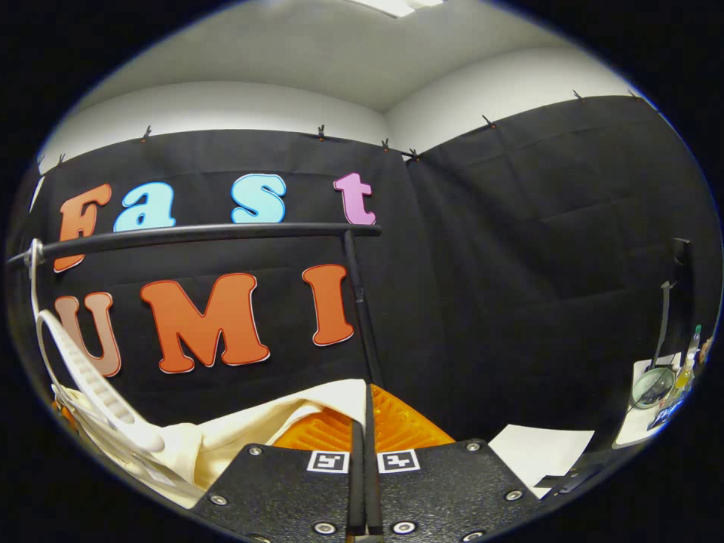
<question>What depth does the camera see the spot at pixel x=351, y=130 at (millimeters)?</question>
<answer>2031mm</answer>
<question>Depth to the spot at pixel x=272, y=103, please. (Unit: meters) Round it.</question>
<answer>1.57m</answer>
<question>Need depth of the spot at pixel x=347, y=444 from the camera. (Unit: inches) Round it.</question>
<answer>3in</answer>
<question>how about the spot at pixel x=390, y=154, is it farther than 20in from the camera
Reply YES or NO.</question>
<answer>YES</answer>
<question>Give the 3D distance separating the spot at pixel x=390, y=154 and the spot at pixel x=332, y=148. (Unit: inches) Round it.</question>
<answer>16in</answer>
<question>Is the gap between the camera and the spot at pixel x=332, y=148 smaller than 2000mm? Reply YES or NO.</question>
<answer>YES</answer>
